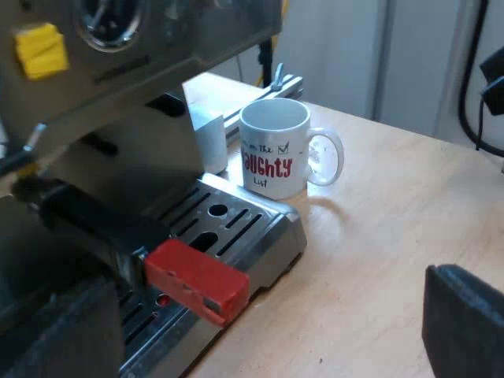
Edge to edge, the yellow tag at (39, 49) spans 2.2 centimeters.
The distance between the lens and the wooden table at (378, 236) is 50.9 centimeters.
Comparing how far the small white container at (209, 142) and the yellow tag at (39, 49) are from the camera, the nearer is the yellow tag.
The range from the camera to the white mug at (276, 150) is 52.3 centimeters.
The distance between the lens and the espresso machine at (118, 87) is 25.5 centimeters.
